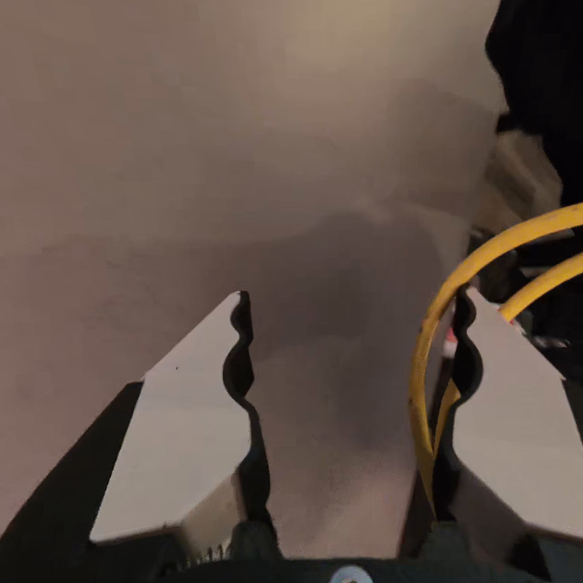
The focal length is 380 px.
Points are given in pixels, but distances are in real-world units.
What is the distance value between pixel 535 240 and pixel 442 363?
308mm

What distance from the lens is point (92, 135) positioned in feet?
0.67

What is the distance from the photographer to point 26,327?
0.19 meters

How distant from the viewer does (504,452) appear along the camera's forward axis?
63 mm

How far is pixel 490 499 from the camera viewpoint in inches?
2.19

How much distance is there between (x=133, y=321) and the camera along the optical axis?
8.45 inches

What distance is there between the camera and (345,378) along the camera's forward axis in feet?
0.96

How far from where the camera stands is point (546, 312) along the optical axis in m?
0.39

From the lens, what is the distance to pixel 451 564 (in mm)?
45

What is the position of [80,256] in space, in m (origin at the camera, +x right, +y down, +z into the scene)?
(-0.096, -0.014, 0.202)

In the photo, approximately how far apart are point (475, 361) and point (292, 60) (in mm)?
237

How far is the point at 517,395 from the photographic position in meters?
0.07

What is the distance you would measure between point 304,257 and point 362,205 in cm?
6.8

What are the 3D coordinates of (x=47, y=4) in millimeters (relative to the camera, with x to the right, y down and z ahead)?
(-98, -118, 193)

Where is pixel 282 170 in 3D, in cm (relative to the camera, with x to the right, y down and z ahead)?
(-0.1, -7.5, 25.7)
